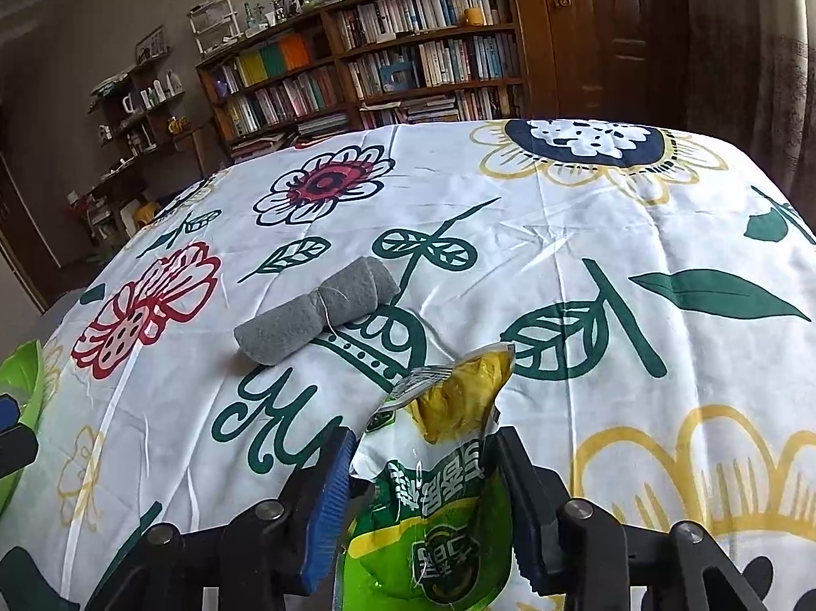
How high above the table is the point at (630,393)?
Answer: It's 0.0 centimeters up.
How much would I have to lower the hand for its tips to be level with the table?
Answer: The tips are 1.7 centimeters up.
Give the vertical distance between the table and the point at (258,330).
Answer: It's 1.9 centimeters up.
